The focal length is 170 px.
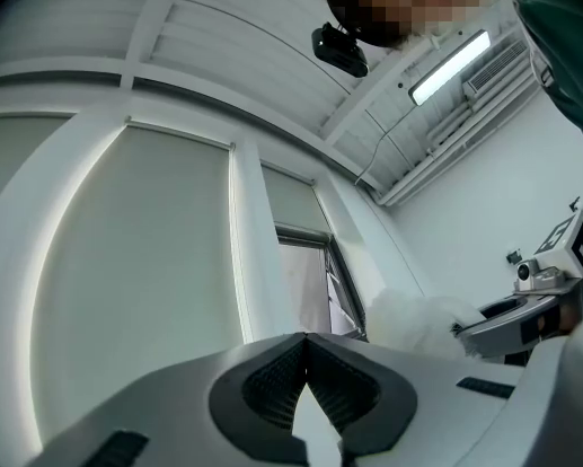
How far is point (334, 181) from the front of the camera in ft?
4.951

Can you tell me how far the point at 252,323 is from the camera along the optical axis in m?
0.518

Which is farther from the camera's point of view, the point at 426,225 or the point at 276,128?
the point at 426,225

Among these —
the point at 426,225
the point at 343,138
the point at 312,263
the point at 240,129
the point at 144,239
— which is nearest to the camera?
the point at 144,239

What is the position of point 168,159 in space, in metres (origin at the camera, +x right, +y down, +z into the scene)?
(-0.685, -0.425, 0.825)

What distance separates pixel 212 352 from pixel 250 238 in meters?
0.421

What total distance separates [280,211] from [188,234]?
599 mm

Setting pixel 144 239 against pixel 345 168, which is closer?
pixel 144 239

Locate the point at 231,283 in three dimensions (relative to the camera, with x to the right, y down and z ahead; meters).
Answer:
(-0.237, 0.194, 0.636)

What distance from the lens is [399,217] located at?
221.9cm

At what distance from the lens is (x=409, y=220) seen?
82.56 inches

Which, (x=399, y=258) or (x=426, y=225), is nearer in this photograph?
(x=399, y=258)

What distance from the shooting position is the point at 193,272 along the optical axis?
1.911 feet

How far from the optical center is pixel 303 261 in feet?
4.686

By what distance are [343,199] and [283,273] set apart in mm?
1014

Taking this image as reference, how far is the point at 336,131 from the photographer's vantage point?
1.398 metres

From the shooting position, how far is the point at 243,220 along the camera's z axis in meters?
0.733

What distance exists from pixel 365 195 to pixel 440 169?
1.170 m

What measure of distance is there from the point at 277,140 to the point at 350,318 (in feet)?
4.840

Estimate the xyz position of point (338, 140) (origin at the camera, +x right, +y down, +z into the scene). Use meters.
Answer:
(0.482, -0.989, 1.665)

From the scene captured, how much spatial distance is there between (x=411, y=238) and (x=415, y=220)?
26.5 centimetres

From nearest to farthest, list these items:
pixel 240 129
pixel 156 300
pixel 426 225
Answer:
pixel 156 300, pixel 240 129, pixel 426 225

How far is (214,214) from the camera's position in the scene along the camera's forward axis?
31.24 inches
